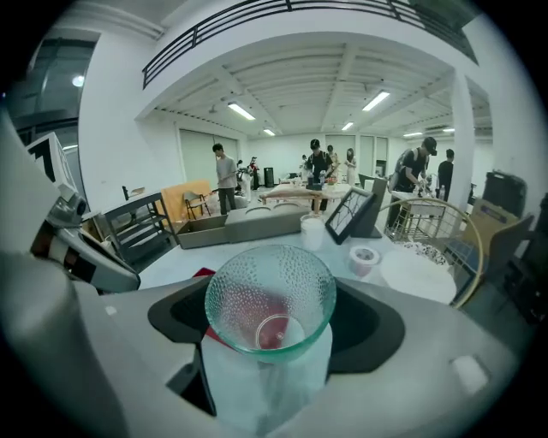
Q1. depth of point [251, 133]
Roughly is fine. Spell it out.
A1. five hundred centimetres

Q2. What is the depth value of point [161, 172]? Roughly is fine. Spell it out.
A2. two hundred forty-three centimetres

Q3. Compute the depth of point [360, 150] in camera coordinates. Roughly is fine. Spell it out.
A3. four hundred forty-seven centimetres

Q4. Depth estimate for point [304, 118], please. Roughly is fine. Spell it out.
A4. three hundred eighty-one centimetres

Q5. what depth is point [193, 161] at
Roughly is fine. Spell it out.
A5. three hundred forty-one centimetres

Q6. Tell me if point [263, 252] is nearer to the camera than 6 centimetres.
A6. no

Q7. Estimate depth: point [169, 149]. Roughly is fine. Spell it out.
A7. two hundred fifty-one centimetres

